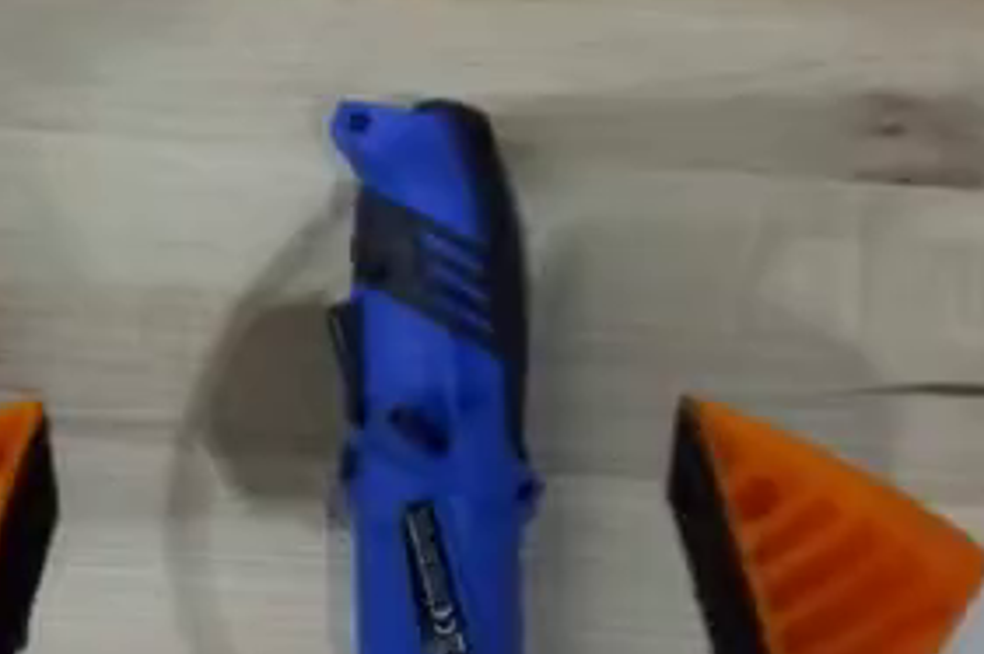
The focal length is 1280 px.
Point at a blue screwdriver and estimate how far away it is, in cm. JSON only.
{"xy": [428, 323], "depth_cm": 34.0}
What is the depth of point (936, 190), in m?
0.367
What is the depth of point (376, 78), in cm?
37.2
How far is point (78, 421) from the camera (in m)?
0.385
